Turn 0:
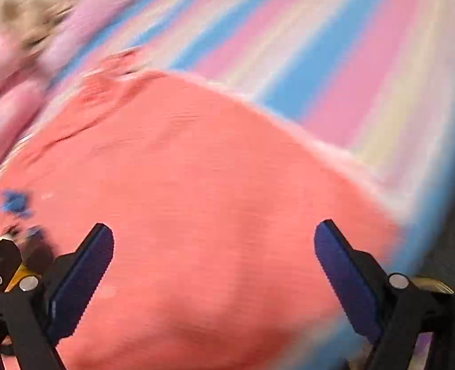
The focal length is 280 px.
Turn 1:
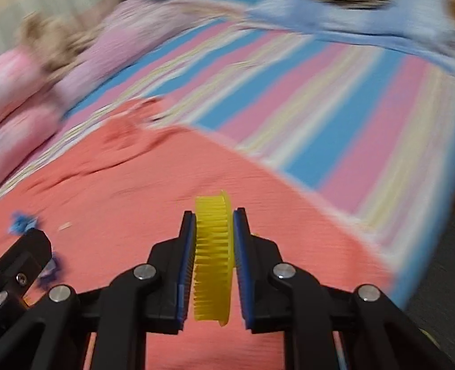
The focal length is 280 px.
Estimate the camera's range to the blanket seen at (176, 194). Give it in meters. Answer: 0.437
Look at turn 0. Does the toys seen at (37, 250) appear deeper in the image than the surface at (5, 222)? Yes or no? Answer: no
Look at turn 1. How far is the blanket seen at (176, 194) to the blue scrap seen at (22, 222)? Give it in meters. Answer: 0.335
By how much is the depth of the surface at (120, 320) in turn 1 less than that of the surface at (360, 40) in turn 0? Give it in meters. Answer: 0.259
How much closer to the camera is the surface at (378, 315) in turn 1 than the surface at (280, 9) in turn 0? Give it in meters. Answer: 0.377
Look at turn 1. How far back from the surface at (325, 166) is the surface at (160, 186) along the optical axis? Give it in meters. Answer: 0.067
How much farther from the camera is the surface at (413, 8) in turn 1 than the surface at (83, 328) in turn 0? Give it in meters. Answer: 0.224
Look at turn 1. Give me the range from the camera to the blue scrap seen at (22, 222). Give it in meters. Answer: 0.438
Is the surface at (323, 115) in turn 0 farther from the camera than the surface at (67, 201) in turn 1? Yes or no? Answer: no
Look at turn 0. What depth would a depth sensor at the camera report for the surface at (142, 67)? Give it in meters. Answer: 0.517
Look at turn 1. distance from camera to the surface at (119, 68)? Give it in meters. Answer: 0.823
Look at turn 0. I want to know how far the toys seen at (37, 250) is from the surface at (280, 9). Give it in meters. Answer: 0.582
